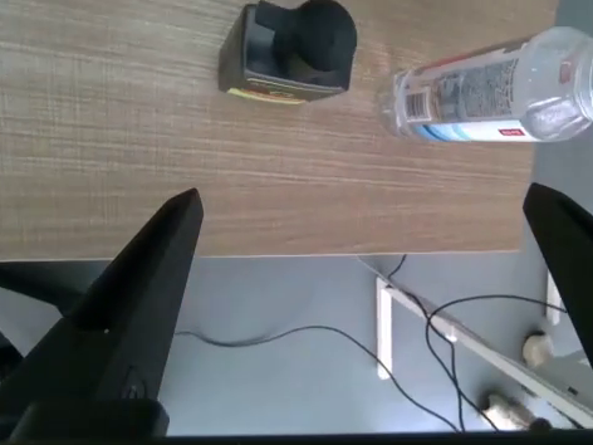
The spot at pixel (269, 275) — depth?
108.7 cm
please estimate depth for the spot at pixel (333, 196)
34.0 cm
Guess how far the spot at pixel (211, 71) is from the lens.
29.7 cm
